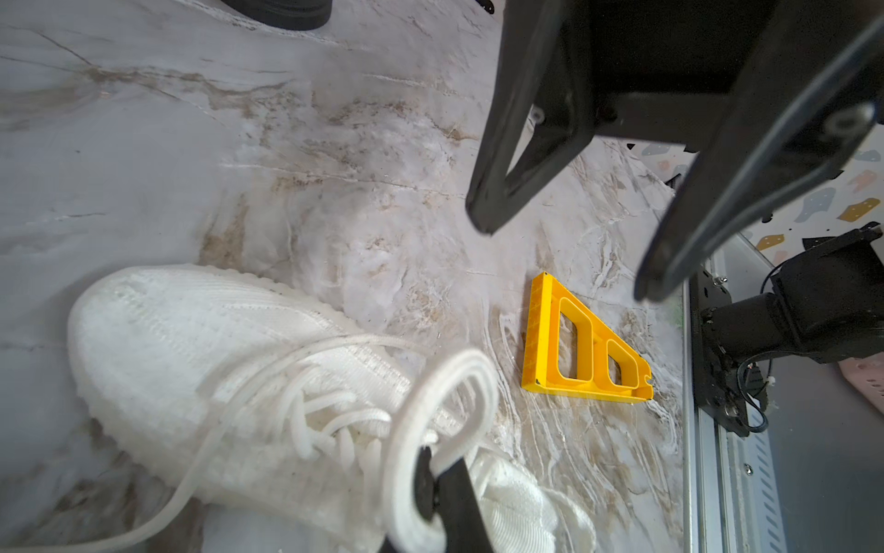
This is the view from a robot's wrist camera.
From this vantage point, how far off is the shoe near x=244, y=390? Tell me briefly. The shoe near x=244, y=390 is at a depth of 4.5in.
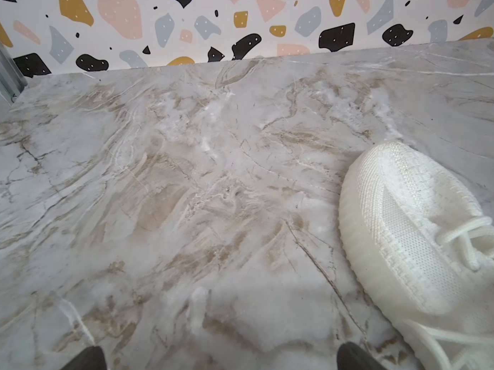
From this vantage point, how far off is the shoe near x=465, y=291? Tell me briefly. The shoe near x=465, y=291 is at a depth of 4.8in.
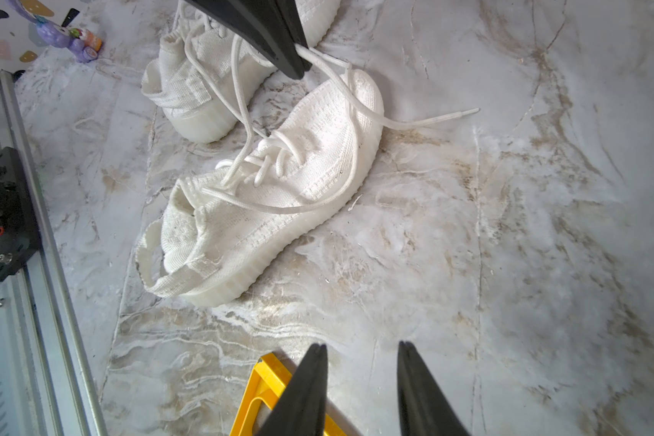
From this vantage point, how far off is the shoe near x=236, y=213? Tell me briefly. The shoe near x=236, y=213 is at a depth of 7.6in.
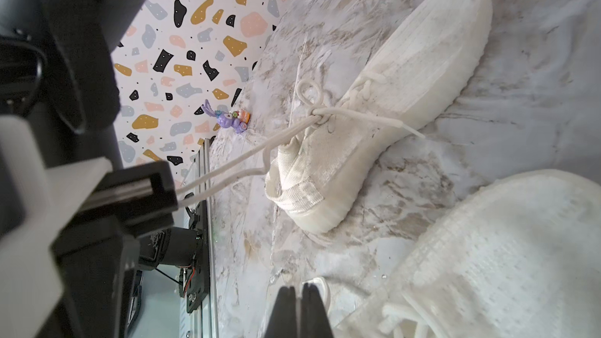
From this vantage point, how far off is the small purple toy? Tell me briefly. The small purple toy is at a depth of 20.0in.
